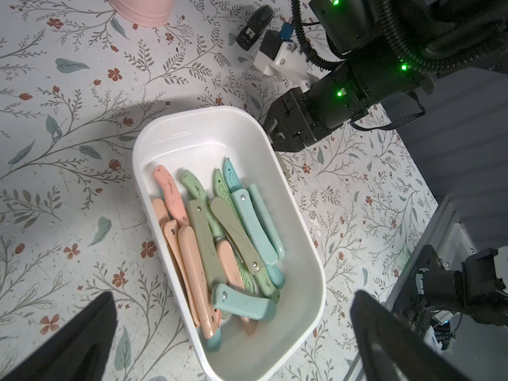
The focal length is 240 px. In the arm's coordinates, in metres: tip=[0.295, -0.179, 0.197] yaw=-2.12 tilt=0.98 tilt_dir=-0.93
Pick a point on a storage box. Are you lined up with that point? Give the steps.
Storage box: at (188, 140)
Where the gripper would land if it went straight down: (145, 289)
Error right in the picture ≈ 0.027 m
Error up in the picture ≈ 0.157 m
Picture right, in the arm's axes = (cos(yaw), sin(yaw)) = (cos(-2.12), sin(-2.12)) = (-0.522, -0.853)
Picture up, in the arm's axes = (-sin(yaw), cos(yaw)) = (0.853, -0.522)
Move = error right × picture right + error up × picture up = 0.027 × (-0.522, -0.853) + 0.157 × (0.853, -0.522) = (0.120, -0.105) m
Target = tip + move = (0.295, -0.179) + (0.120, -0.105) = (0.415, -0.284) m
Length of the move = √(0.120² + (-0.105)²) = 0.159 m
Lined up (within 0.02 m)? 0.159 ≥ 0.02, so no
